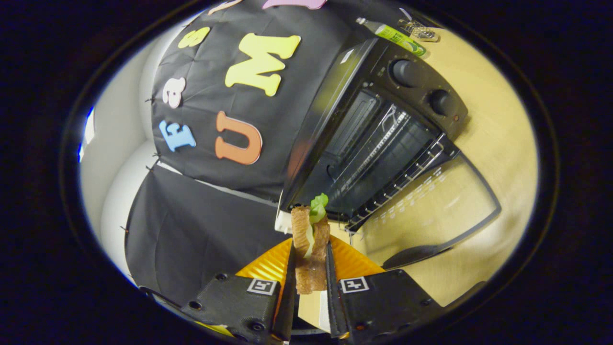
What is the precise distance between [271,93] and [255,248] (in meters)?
0.92

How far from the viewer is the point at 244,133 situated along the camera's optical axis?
27.87 inches

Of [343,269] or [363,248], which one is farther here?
[363,248]

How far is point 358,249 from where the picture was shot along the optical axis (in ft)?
1.18

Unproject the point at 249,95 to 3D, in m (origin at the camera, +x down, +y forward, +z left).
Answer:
(-0.426, 0.571, 0.271)

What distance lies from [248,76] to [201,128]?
450mm

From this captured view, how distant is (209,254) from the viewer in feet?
2.14

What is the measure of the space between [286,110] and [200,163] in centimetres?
73.7

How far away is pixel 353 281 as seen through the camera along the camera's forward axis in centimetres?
6.1

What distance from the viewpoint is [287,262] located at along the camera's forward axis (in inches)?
3.71

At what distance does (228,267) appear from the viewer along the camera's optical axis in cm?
64.6

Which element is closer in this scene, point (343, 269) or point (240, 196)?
point (343, 269)

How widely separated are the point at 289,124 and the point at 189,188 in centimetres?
86.6

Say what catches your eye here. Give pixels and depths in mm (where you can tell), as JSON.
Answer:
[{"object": "wire rack", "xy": [407, 172]}, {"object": "green bottle", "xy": [400, 38]}, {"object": "wooden table", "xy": [498, 143]}, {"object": "orange plate", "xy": [268, 266], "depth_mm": 87}, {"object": "black toaster oven", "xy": [378, 130]}]

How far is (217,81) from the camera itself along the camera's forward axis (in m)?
0.52

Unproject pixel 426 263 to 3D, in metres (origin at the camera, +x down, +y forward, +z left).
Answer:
(0.158, 0.164, -0.189)

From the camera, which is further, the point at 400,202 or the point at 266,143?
the point at 266,143

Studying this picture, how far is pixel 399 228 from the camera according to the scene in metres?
0.27
